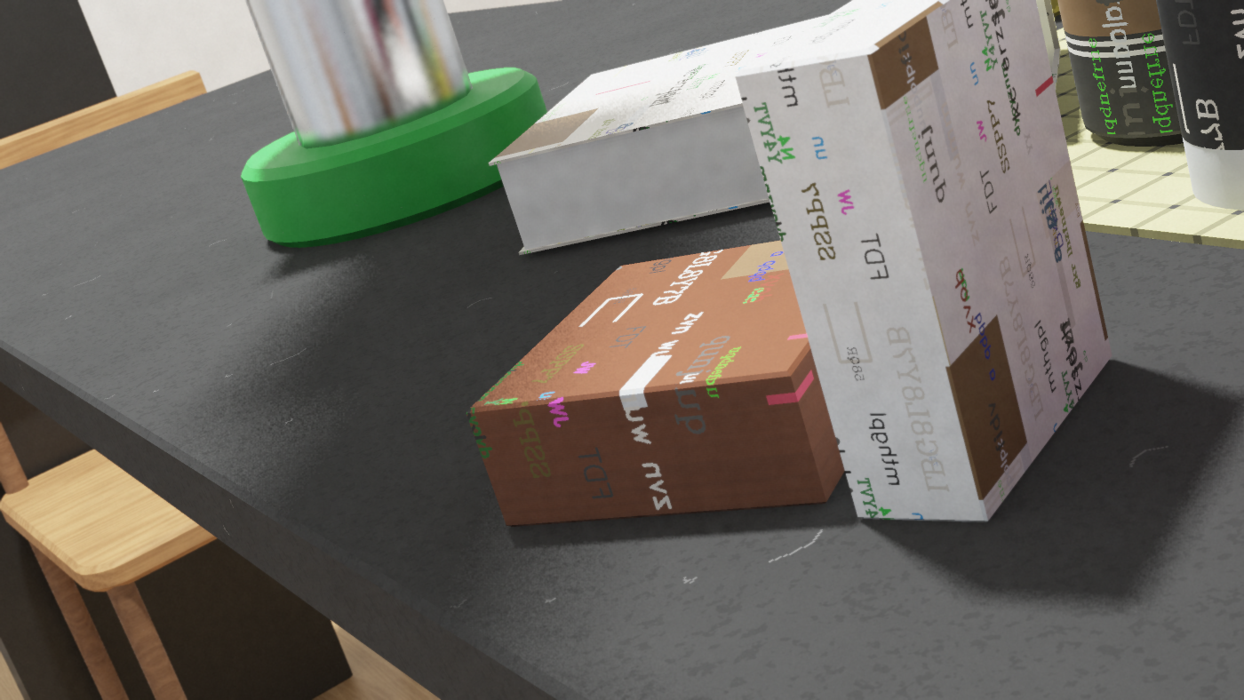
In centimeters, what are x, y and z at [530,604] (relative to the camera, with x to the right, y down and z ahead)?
(-1.7, 4.8, 30.5)

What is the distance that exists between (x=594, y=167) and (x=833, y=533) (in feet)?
0.823

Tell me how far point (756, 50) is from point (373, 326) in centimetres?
17.2

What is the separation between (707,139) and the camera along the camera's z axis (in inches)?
20.03

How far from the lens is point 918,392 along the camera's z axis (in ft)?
0.908

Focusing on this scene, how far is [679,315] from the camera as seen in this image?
347 millimetres

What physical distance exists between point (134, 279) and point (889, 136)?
52.2 centimetres

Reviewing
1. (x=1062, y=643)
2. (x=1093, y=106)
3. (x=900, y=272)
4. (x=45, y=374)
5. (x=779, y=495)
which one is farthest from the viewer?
(x=45, y=374)

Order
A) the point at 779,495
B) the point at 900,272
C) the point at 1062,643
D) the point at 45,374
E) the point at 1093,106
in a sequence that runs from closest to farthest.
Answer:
the point at 1062,643
the point at 900,272
the point at 779,495
the point at 1093,106
the point at 45,374

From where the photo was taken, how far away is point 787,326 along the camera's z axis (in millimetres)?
320

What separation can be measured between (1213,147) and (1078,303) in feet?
0.292

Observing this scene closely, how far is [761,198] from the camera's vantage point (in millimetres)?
512

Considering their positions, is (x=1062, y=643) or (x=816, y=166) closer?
(x=1062, y=643)

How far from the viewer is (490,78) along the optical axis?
2.328ft

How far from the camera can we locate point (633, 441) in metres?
0.318

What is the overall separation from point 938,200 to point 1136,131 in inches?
7.74

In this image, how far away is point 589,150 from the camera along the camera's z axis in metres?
0.521

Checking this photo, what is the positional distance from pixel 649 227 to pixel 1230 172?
204 mm

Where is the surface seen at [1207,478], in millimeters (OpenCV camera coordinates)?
(99, 22, 273)

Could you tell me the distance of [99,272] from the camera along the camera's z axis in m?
0.753

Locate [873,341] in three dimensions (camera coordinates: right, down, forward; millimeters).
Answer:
(43, -1, 277)

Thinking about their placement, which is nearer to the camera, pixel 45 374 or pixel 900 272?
pixel 900 272
